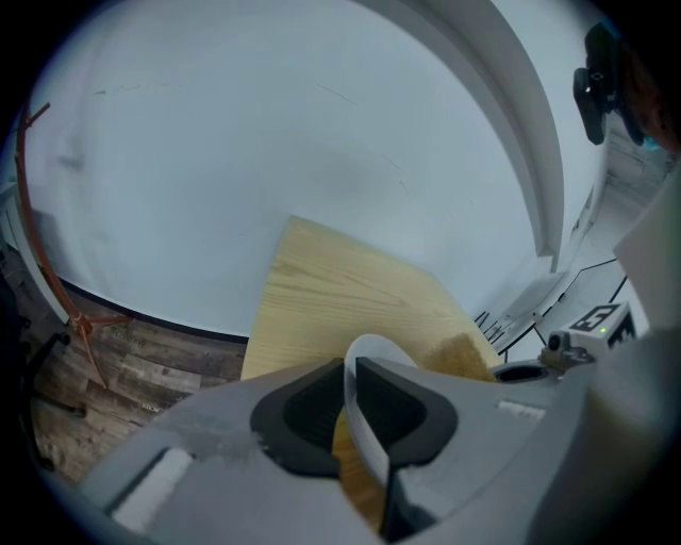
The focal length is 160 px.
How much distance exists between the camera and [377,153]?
1.069 ft

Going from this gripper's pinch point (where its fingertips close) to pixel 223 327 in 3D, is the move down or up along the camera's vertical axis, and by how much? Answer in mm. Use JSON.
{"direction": "down", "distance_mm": 164}

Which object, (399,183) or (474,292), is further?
(474,292)

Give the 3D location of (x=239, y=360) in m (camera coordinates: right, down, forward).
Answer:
(-0.481, 0.396, 0.626)

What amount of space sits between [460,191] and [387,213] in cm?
27.0

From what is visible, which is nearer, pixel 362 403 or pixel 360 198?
pixel 362 403

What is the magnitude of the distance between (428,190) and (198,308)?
888mm

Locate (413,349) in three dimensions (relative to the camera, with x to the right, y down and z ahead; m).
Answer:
(0.103, 0.108, 0.212)

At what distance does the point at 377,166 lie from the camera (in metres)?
0.35

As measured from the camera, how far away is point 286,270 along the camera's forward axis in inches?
8.72

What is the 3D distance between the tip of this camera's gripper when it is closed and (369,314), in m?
0.13

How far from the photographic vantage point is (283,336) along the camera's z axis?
0.15 metres

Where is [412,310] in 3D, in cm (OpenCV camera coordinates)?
(13.6, 6.8, 29.7)

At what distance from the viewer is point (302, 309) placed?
0.18m

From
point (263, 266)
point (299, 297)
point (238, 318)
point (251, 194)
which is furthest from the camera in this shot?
point (238, 318)

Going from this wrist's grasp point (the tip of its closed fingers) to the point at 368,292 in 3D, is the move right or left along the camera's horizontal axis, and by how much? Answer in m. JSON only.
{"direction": "right", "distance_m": 0.037}

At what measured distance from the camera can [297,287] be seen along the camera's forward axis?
20.6cm

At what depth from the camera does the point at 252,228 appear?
376 millimetres

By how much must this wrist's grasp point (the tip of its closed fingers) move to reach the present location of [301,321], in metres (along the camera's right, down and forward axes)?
(-0.054, -0.002, 0.062)

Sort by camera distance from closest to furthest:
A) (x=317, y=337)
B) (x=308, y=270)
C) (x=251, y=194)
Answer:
(x=317, y=337) < (x=308, y=270) < (x=251, y=194)

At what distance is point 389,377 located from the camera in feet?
0.24

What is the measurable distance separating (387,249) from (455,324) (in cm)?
29.3

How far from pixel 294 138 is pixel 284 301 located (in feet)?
1.11

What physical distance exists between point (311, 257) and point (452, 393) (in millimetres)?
260

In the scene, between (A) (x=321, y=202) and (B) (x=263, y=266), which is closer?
(A) (x=321, y=202)

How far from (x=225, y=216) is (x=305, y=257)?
0.27 meters

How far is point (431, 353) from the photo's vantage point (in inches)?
8.65
